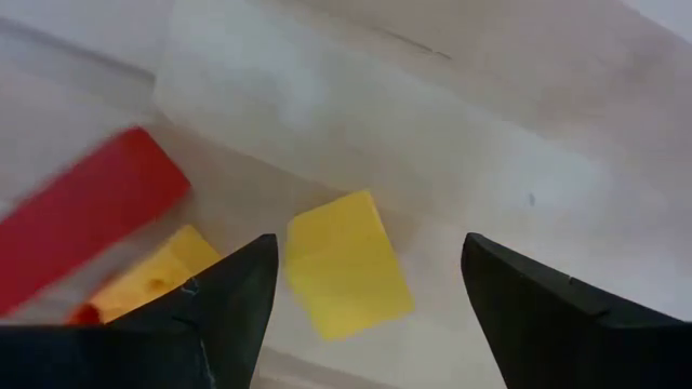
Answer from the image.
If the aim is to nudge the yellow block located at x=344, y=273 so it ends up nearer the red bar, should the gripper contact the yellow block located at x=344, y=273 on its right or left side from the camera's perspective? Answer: Right.
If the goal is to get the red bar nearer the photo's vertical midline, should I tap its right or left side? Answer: Left.
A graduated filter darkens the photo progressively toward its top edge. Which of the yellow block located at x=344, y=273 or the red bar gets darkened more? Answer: The red bar.
